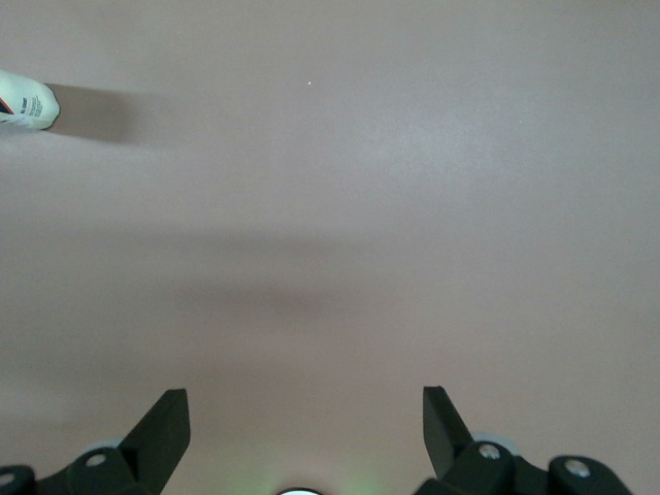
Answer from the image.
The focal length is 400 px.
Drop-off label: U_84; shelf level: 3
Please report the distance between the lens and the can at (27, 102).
approximately 55.1 cm
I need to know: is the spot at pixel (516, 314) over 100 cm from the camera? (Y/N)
N
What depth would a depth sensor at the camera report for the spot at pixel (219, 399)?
approximately 68.1 cm
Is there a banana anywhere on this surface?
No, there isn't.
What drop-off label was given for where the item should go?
U_84
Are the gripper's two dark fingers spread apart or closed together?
Spread apart
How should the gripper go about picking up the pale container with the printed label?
Move over until the whole container is in view, then grip it gently around its sides.
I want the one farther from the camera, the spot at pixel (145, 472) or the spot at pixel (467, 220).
the spot at pixel (467, 220)
